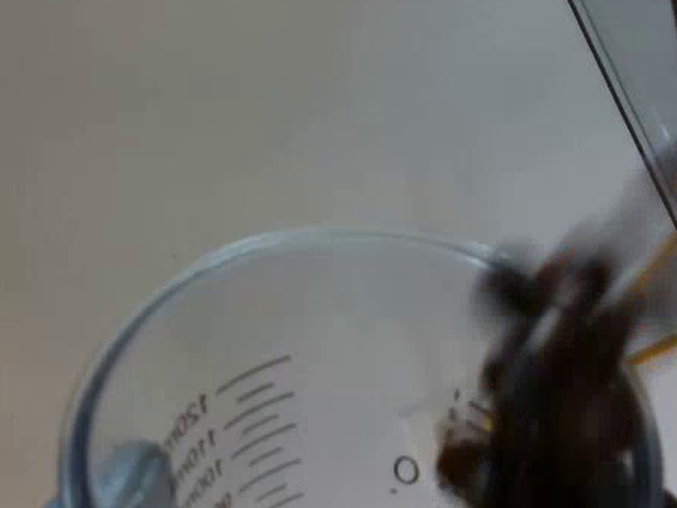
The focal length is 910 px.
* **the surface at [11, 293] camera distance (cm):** 63.2
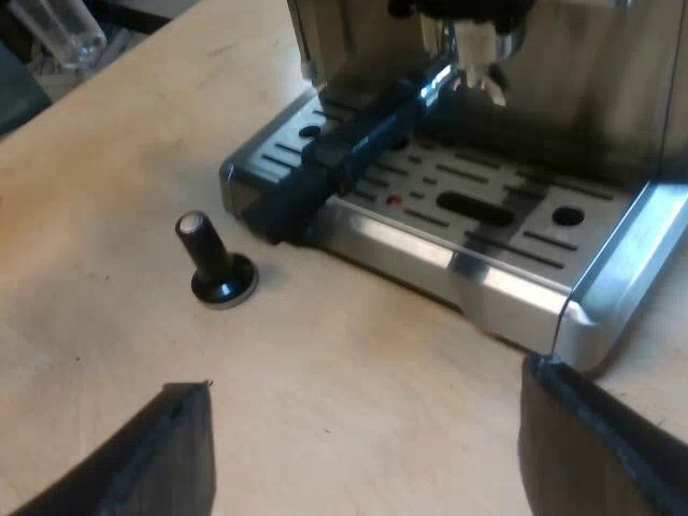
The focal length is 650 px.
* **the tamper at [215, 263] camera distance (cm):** 48.4
